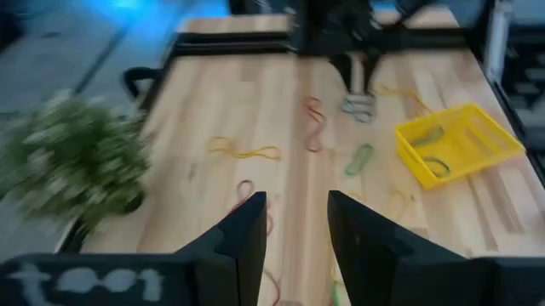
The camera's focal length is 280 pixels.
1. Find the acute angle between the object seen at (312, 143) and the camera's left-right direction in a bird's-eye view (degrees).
88
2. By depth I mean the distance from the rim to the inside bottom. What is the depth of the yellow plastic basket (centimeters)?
5.4
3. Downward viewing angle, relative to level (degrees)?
53
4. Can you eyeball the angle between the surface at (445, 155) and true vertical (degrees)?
89
